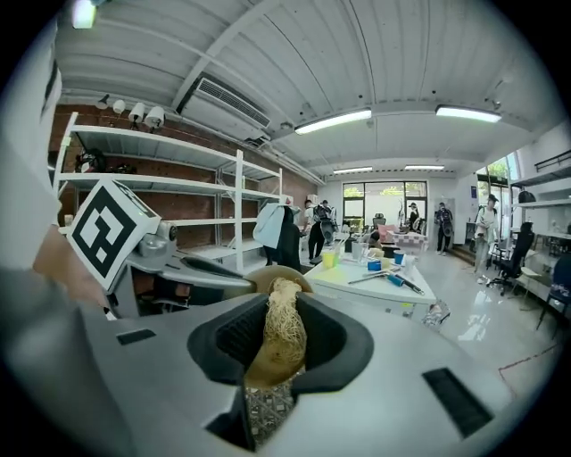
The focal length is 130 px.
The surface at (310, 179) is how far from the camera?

485.6 cm.

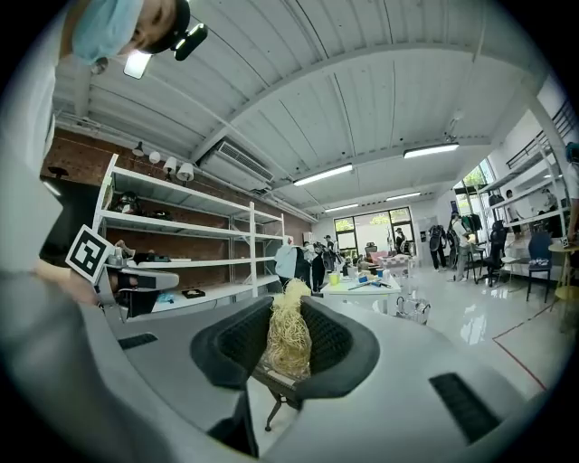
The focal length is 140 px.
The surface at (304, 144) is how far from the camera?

217.5 cm.

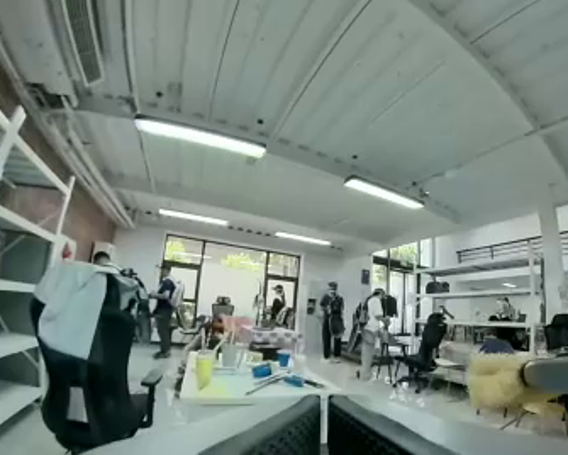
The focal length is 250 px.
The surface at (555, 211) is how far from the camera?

231.4 cm.

